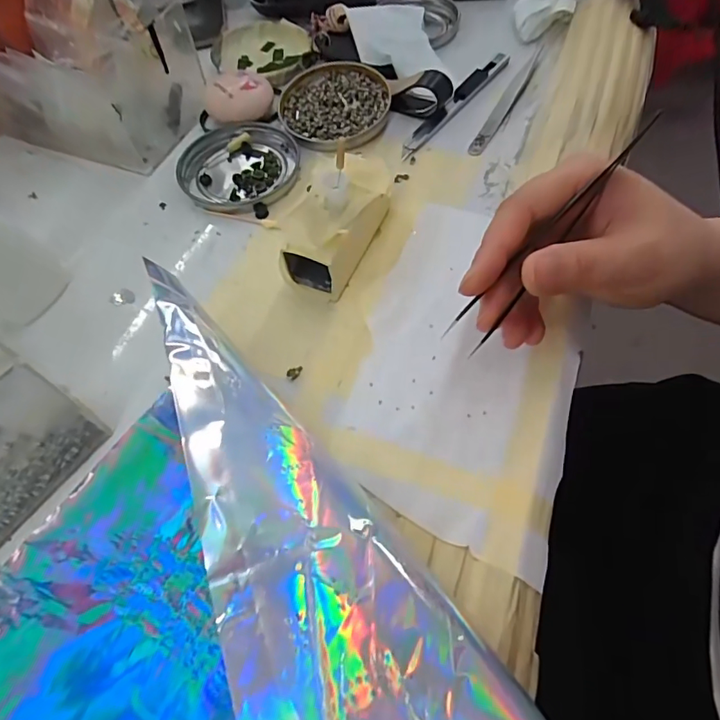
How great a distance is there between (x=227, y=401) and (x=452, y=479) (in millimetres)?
106

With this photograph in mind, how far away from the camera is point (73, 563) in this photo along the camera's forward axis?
220mm

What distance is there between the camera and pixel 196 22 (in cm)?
42.1

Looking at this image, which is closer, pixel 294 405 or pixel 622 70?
pixel 294 405

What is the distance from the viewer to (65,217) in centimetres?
33.1

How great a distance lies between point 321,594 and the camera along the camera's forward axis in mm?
158

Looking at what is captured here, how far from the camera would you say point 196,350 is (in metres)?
0.197

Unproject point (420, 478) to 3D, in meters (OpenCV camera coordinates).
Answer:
(0.028, 0.054, 0.224)

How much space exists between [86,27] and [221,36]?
4.16 inches

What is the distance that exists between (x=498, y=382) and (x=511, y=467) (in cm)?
4.2

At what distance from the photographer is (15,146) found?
0.364 metres

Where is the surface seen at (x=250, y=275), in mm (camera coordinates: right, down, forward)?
(-64, -49, 290)

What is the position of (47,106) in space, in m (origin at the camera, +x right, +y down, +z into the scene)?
(-0.199, -0.162, 0.319)

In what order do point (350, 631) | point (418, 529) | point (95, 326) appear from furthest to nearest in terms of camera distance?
point (95, 326) > point (418, 529) > point (350, 631)

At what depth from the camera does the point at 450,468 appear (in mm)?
225

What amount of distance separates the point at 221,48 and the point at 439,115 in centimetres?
19.8

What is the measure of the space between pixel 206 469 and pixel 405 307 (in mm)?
144

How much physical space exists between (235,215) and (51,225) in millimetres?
123

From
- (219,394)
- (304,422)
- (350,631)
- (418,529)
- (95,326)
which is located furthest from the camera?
(95,326)

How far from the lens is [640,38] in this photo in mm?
370

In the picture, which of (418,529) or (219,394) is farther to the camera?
(418,529)

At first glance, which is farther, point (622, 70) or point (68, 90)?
point (622, 70)

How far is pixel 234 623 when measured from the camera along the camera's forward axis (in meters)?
0.151
